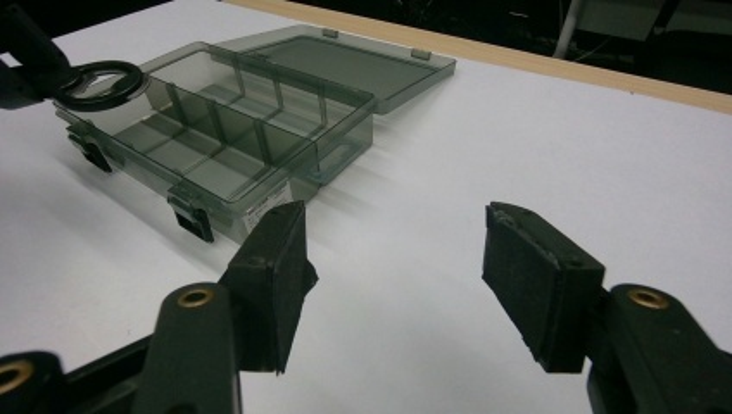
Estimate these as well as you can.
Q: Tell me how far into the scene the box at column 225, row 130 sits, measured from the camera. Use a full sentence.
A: From the look of it, the box at column 225, row 130 is 27.6 centimetres from the camera.
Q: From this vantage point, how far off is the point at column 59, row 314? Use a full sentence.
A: The image puts the point at column 59, row 314 at a depth of 19.2 centimetres.
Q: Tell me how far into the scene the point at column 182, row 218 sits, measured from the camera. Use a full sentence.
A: From where the picture was taken, the point at column 182, row 218 is about 21.8 centimetres away.
